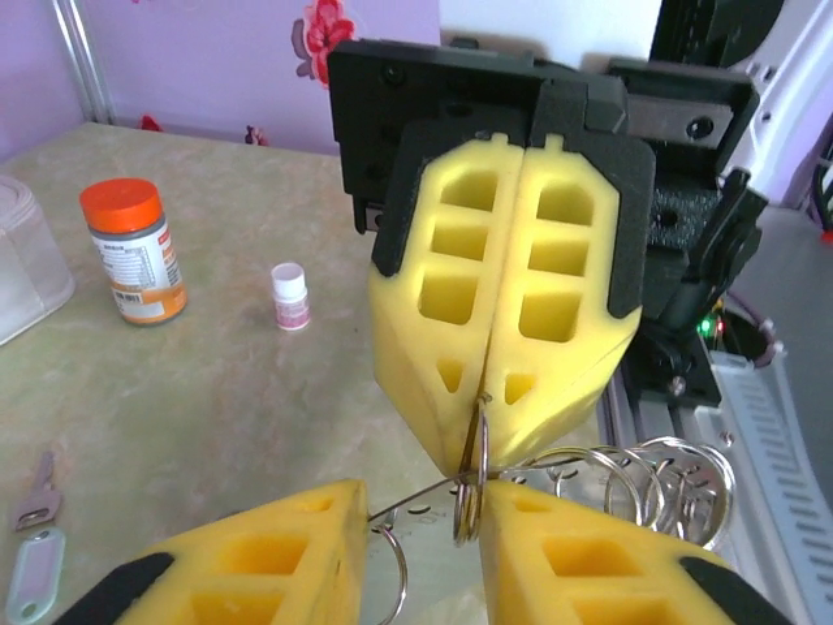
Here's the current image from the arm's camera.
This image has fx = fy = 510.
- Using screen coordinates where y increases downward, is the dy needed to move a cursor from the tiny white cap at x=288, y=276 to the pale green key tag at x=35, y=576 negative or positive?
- positive
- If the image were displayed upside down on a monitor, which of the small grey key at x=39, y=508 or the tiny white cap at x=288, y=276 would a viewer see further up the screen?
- the small grey key
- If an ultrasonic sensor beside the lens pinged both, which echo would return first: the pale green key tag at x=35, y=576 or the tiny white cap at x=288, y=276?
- the pale green key tag
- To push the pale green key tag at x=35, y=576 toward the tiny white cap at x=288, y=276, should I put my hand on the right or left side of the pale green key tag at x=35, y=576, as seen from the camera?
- left
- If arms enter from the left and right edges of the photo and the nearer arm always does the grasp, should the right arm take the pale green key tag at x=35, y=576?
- no
